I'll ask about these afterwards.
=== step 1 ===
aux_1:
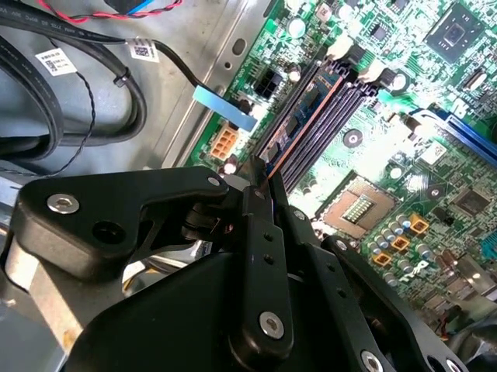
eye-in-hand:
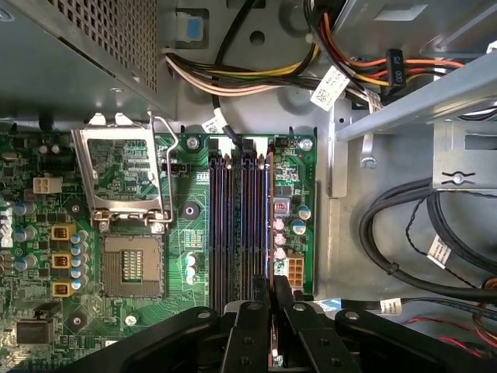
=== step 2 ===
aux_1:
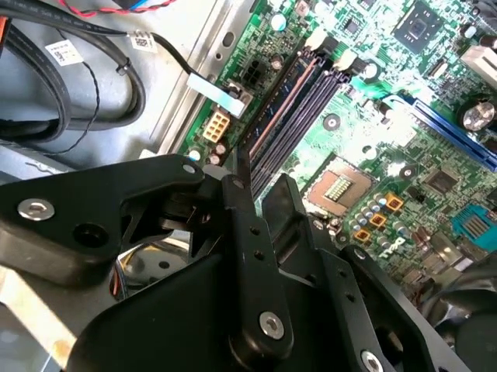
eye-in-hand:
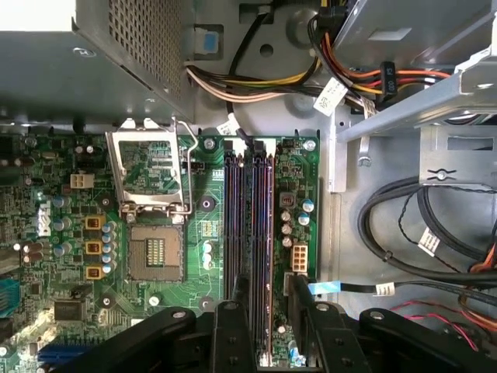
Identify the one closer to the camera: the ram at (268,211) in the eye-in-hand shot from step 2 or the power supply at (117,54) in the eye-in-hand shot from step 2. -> power supply
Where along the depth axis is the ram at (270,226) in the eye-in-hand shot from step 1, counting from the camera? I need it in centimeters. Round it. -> 19
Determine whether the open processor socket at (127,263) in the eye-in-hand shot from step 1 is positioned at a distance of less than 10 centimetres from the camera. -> no
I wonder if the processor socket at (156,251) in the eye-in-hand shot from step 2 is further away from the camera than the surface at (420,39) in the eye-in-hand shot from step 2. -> yes
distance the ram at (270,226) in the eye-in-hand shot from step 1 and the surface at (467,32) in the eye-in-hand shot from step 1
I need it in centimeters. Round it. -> 15
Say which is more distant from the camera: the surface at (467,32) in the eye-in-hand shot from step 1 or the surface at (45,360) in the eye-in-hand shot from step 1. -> surface at (45,360) in the eye-in-hand shot from step 1
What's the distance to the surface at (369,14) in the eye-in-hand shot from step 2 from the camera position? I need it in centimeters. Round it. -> 14
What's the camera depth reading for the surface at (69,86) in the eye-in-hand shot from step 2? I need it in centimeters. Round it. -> 13
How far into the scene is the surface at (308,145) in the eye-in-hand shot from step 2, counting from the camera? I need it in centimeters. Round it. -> 22
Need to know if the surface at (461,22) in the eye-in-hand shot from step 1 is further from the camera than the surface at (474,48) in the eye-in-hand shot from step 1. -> no
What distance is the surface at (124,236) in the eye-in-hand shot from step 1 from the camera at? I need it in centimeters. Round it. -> 20
